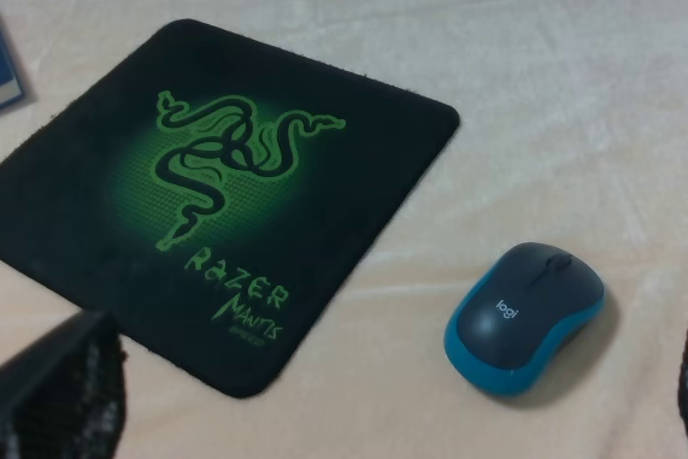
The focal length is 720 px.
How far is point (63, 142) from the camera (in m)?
0.55
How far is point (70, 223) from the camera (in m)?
0.49
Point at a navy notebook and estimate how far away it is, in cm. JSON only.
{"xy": [6, 90], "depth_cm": 59.1}
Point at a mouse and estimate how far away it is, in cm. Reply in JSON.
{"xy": [539, 295], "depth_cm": 37.5}
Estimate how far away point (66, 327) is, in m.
0.11
